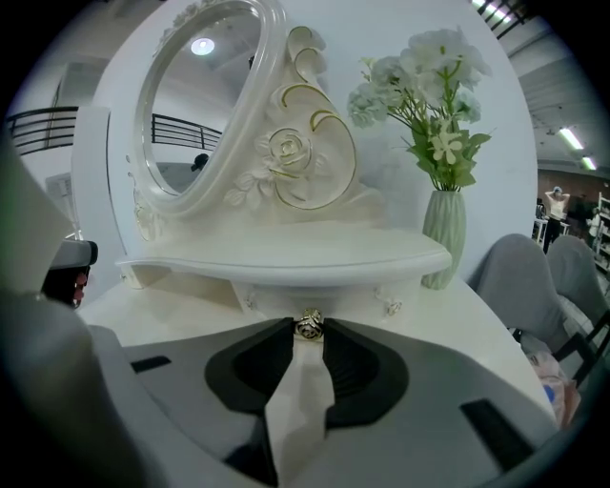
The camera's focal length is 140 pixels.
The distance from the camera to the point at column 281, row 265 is 93 millimeters.
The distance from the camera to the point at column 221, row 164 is 185 millimeters.
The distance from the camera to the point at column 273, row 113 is 153 millimeters.
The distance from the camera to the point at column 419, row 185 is 154 millimeters.
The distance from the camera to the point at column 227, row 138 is 169 millimeters.
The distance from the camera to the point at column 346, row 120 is 140 millimeters.
